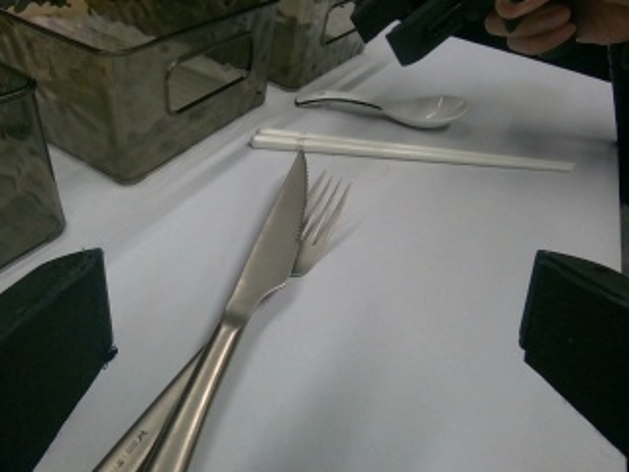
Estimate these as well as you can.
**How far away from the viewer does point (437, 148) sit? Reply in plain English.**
The distance between the lens and point (437, 148) is 329 mm.

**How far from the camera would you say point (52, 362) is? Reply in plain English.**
In this image, the depth of point (52, 362) is roughly 64 mm.

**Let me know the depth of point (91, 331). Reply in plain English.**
Seen from the camera, point (91, 331) lies at a depth of 74 mm.

